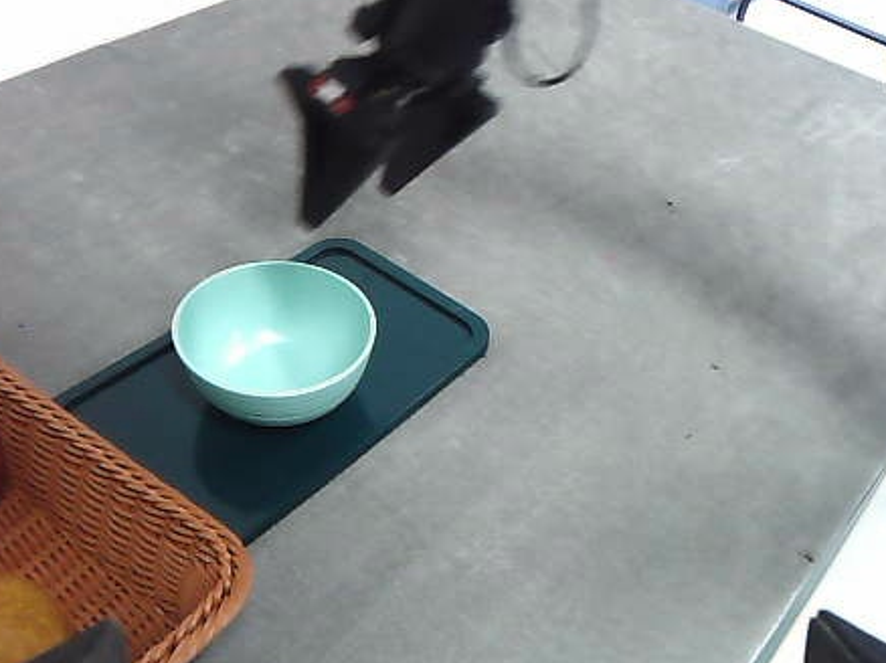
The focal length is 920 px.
| closer one (the plate near (417, 340), the wicker basket near (114, 522)) | wicker basket |
| the teal bowl near (276, 336)_width (millimetres) | 120 |
| range to the teal bowl near (276, 336) (millimetres) | 614 |
